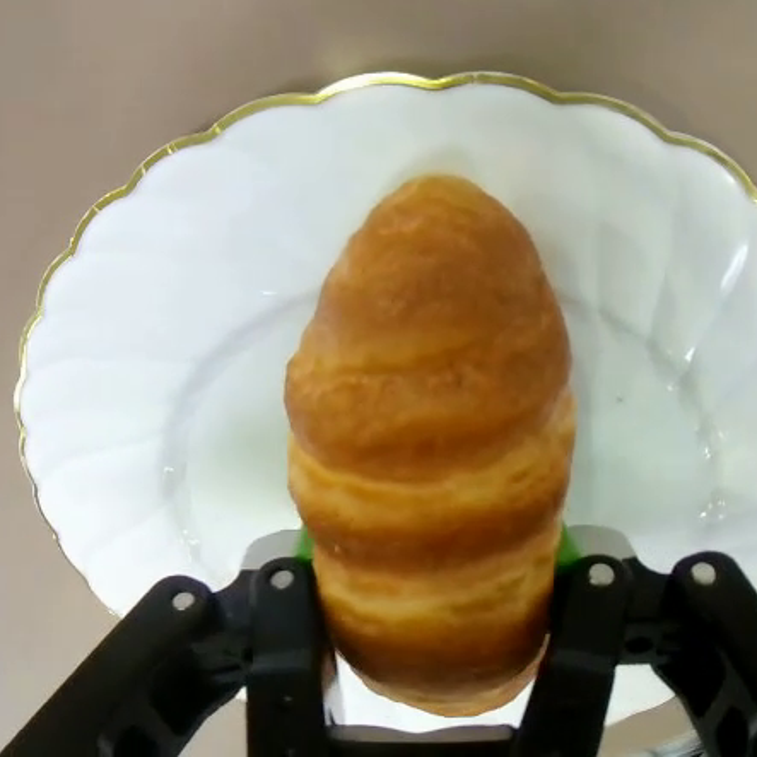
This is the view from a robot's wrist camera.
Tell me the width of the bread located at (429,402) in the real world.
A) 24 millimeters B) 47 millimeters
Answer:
B
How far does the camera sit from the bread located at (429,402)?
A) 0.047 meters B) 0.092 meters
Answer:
B
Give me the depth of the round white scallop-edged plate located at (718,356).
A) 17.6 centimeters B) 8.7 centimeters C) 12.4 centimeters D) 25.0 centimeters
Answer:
C
